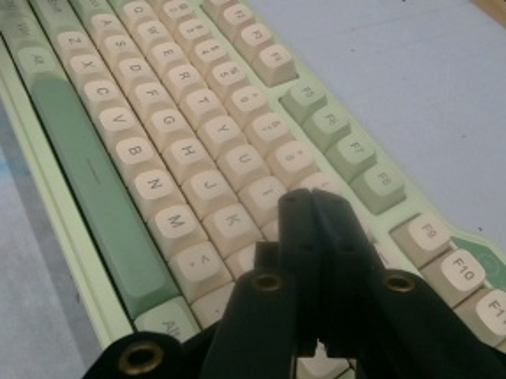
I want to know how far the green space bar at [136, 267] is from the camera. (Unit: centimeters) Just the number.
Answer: 13.2
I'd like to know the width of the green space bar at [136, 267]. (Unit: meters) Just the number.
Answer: 0.017
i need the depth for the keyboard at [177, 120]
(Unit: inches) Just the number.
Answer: 6.6
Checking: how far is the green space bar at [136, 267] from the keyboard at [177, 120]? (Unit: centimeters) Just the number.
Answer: 7.0
